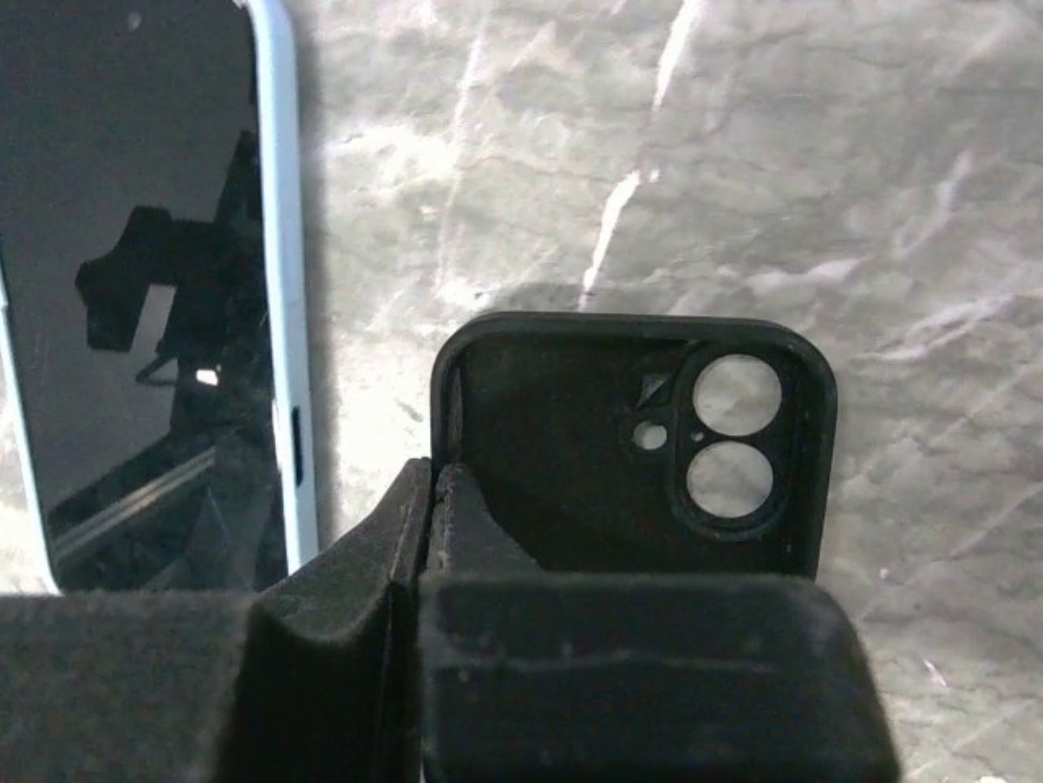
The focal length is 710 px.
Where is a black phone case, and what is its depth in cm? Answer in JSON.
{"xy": [550, 379], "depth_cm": 14.6}
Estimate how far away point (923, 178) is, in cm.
12.3
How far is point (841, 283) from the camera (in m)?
0.13
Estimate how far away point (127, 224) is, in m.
0.15
